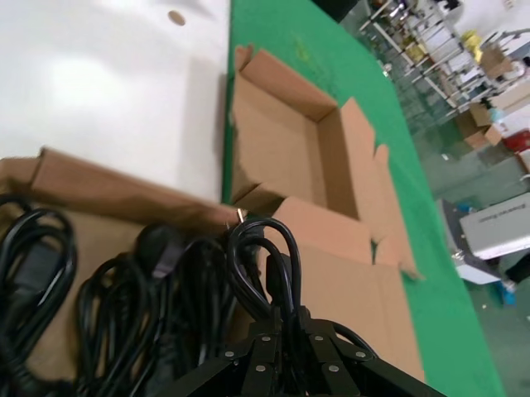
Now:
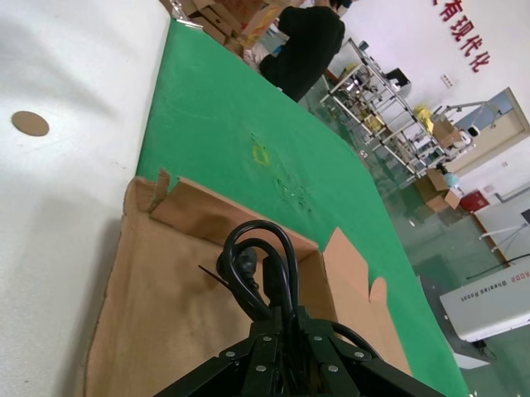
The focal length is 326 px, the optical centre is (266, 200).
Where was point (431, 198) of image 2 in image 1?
[470, 134]
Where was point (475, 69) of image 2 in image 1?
out of view
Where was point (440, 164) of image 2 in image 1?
[485, 98]
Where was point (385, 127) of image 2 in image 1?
[428, 57]
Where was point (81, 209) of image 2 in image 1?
[207, 65]
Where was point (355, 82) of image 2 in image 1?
[400, 6]
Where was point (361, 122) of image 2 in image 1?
[402, 52]
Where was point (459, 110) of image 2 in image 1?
[517, 37]
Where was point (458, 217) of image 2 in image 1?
[500, 157]
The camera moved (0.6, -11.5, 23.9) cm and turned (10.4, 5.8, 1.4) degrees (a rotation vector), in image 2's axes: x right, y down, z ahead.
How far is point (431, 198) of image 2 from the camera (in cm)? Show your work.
Match in image 1: (470, 134)
Lens distortion: small
With the camera's turn undone = (470, 134) rotated by (-10.4, -5.8, -1.4) degrees = (422, 192)
Parallax in x = 422 − 431 = -9 px, too small to triangulate
Depth ≈ 488.5 cm
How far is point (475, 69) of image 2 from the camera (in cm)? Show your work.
Match in image 1: out of view, so can't triangulate
Depth ≈ 501.7 cm
